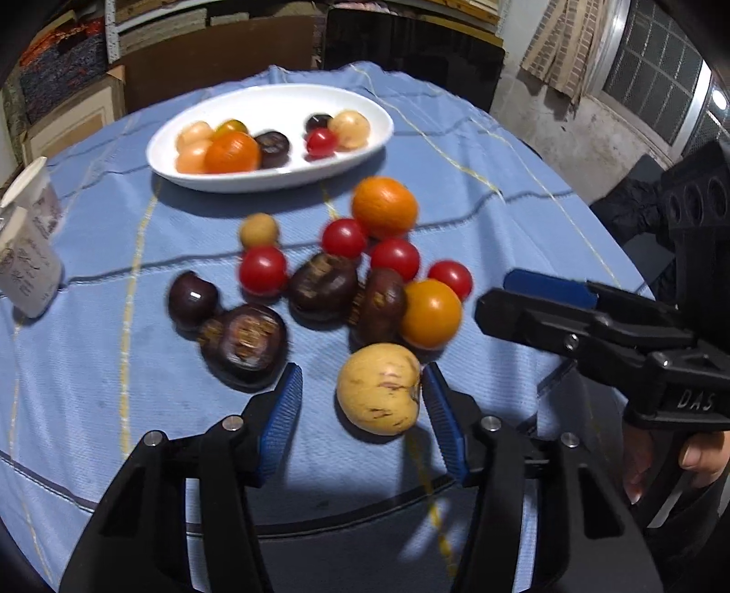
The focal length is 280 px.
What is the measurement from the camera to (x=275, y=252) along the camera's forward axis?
0.150 metres

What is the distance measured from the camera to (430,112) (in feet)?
1.203

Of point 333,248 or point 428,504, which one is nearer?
point 428,504

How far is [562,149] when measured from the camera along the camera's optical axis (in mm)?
1010

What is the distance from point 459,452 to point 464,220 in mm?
206

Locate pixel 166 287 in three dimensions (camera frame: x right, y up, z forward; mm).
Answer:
(-127, 9, 152)

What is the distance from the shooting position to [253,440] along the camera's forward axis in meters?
0.068

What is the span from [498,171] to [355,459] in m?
0.328

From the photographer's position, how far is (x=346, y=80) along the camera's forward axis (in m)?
0.407

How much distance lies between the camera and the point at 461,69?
1054mm

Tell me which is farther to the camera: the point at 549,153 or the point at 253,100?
the point at 549,153

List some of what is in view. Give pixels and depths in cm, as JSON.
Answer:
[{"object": "yellow fruit", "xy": [378, 388], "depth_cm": 10.2}, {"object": "table", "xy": [524, 219], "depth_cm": 24.3}]

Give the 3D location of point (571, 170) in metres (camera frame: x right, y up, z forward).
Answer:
(1.071, 0.663, 1.013)

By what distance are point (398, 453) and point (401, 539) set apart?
48 millimetres

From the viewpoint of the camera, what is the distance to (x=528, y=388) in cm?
13.5

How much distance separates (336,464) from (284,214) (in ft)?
0.560

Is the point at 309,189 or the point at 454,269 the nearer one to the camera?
the point at 454,269

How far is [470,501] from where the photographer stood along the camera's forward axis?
111 millimetres
